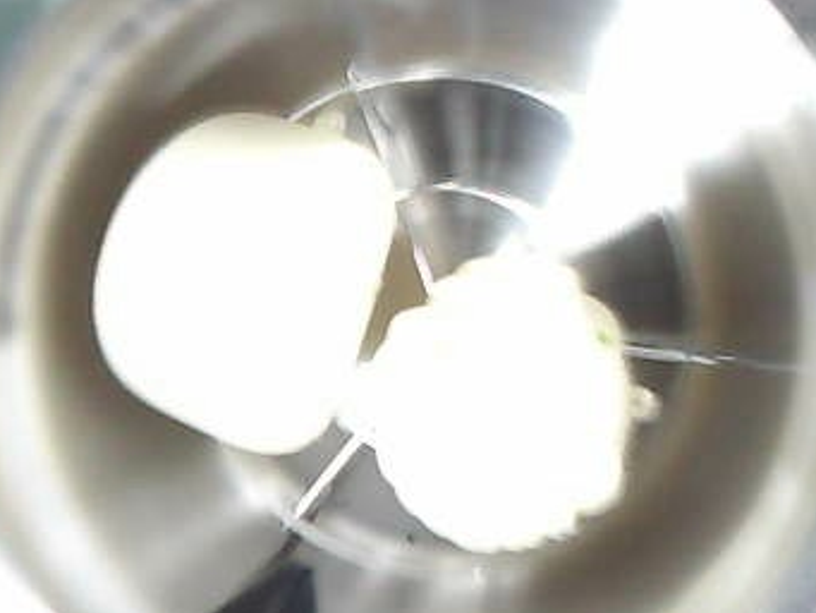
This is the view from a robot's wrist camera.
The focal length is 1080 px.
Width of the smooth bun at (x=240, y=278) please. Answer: 1.9 inches
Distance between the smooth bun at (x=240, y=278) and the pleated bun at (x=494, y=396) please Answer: 2.0 inches
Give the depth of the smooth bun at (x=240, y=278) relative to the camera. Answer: 7.4 inches
